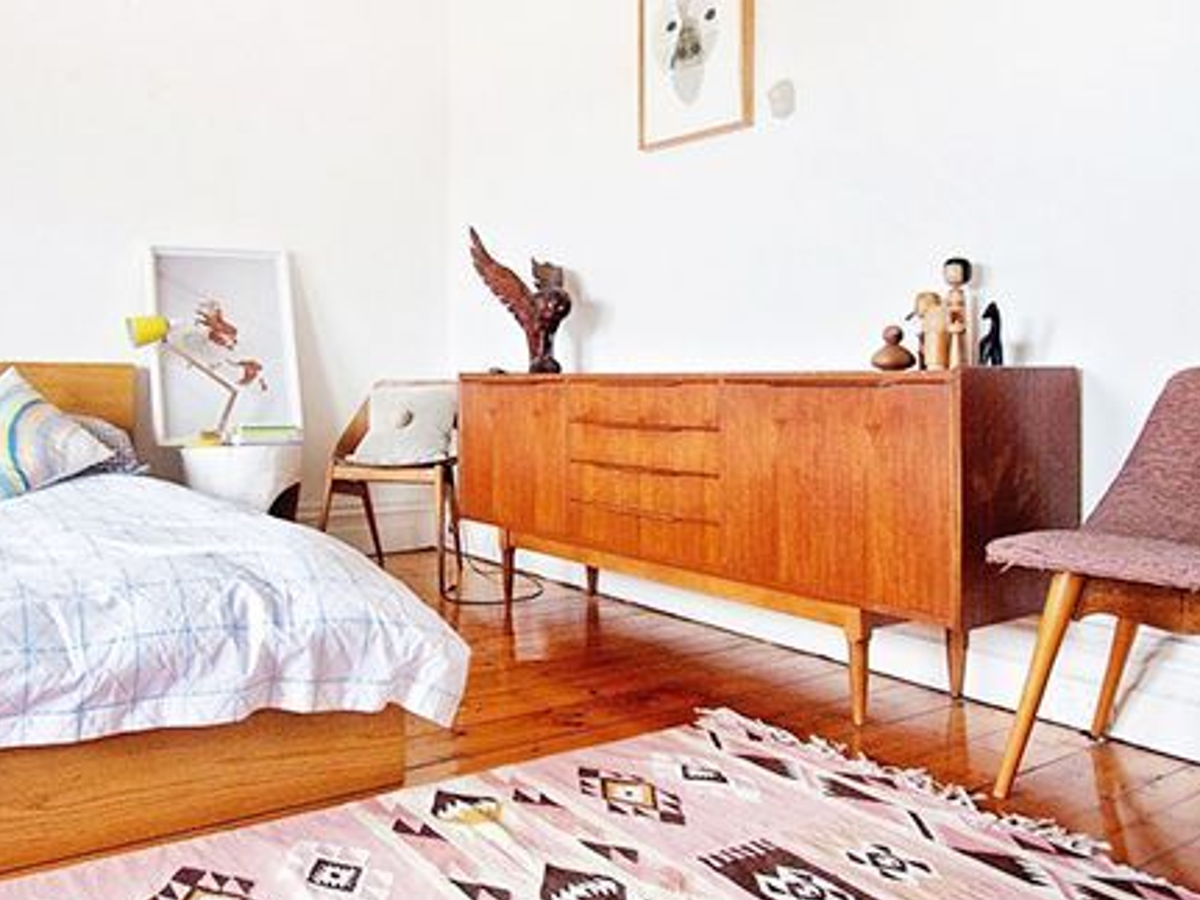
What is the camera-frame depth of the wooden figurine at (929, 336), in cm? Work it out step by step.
Edge pixels: (929, 291), (929, 371)
Physical size across the view ≈ 18.9 cm
Size in the image = 371 − 291 = 80 px
Focal length ≈ 1060 px
Depth = focal length × physical size ÷ size in the image = 1060 × 18.9 ÷ 80 = 250.4 cm
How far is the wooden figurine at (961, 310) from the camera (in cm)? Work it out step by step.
Edge pixels: (955, 255), (966, 366)
Physical size across the view ≈ 26.1 cm
Size in the image = √((966 − 955)² + (366 − 255)²) = 112 px
Depth = focal length × physical size ÷ size in the image = 1060 × 26.1 ÷ 112 = 247.0 cm
